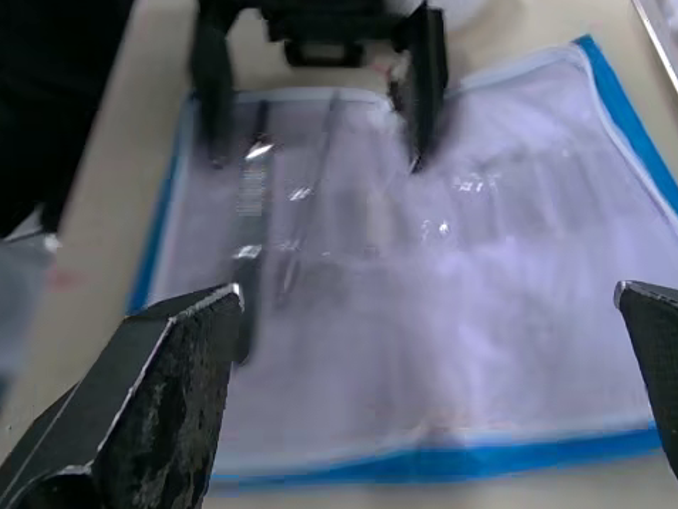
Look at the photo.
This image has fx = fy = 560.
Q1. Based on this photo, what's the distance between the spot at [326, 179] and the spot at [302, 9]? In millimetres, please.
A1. 86mm

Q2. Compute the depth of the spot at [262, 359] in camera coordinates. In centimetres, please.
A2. 15.7cm

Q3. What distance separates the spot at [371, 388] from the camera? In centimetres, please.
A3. 15.1cm

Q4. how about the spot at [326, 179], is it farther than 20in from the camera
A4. nope

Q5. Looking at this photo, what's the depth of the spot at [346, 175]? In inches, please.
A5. 8.1in

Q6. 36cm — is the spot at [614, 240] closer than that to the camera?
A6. yep

